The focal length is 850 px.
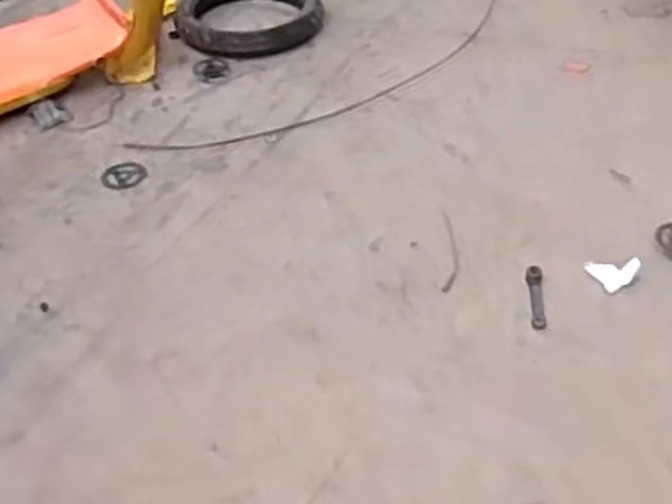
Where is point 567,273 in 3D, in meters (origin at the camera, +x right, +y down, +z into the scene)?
(0.386, 0.034, 1.398)

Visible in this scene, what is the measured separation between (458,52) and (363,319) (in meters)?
0.85

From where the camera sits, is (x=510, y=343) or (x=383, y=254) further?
(x=383, y=254)

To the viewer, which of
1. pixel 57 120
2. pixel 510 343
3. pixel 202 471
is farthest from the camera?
pixel 57 120

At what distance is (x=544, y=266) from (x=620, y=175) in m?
0.31

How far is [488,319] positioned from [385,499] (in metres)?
0.35

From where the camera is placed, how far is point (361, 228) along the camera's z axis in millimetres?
1503

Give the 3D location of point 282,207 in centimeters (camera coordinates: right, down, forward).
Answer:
(-9.6, -8.3, 156.9)

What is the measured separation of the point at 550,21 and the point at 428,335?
1.07 m

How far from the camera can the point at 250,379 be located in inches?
51.50

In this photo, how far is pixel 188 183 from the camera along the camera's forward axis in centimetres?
164.4

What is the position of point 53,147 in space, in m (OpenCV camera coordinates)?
(-0.571, -0.215, 1.749)

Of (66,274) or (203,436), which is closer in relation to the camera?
(203,436)

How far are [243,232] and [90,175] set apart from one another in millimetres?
362

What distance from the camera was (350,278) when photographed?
1424 millimetres

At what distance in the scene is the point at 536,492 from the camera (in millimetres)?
1135

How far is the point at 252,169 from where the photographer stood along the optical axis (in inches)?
65.16

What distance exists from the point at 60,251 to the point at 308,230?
1.435 ft

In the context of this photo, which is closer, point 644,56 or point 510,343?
point 510,343

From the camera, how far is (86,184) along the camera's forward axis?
1660 mm

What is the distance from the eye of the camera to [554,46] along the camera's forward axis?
195.4cm

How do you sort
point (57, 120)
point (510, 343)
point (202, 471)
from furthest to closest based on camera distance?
point (57, 120) > point (510, 343) > point (202, 471)

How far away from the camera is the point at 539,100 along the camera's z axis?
1.80 metres
